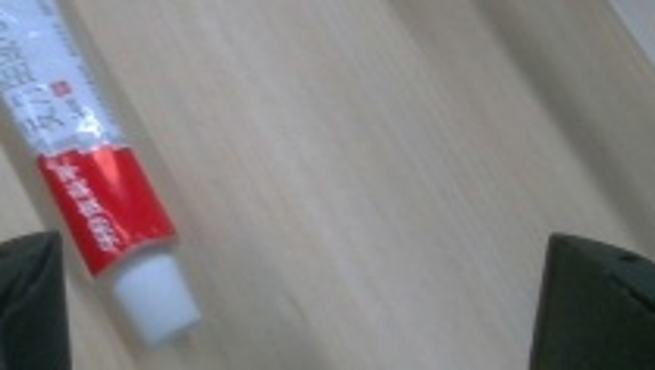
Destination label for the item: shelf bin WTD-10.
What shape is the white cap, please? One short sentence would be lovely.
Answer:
The white cap is roughly cylindrical.
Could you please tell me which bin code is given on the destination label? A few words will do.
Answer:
Shelf bin WTD-10
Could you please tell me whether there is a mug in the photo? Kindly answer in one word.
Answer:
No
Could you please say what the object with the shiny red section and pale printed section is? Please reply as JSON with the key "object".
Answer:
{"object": "tube"}
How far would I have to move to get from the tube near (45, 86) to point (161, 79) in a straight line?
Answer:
3 centimeters
